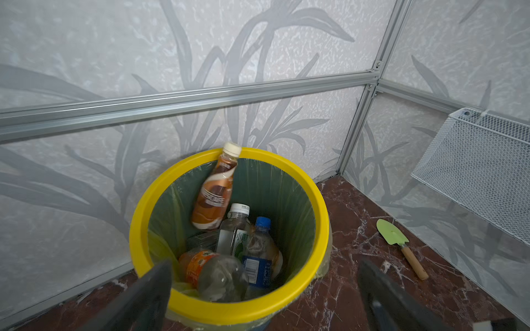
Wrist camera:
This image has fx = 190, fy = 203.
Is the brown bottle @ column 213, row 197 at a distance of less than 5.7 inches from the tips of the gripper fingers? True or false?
false
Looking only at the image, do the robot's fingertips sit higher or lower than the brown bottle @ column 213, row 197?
lower
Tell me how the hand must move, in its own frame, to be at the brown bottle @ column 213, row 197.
left: 3.5 inches, down: 4.6 inches, forward: 8.7 inches
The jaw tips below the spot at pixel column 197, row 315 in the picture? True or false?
false
